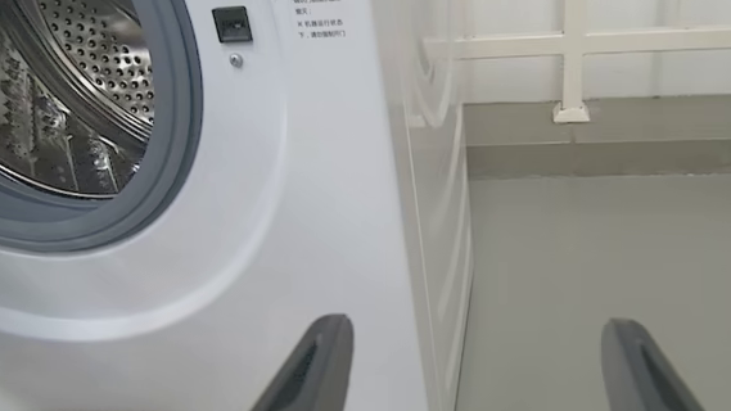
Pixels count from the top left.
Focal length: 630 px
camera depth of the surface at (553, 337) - 0.775 m
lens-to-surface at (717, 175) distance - 1.085 m
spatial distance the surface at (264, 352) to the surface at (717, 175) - 0.924 m
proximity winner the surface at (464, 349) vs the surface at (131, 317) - the surface at (131, 317)
